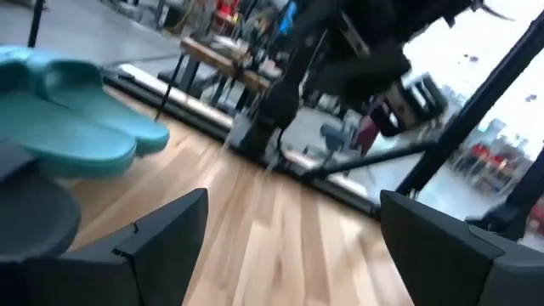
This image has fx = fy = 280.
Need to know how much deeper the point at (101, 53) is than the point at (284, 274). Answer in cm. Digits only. 243.7
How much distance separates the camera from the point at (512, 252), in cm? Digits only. 6.1
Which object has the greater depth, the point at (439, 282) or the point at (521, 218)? point at (521, 218)
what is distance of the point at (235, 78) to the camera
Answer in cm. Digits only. 157.3
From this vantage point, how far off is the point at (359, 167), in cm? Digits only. 61.7
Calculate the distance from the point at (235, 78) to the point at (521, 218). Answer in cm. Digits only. 136.7
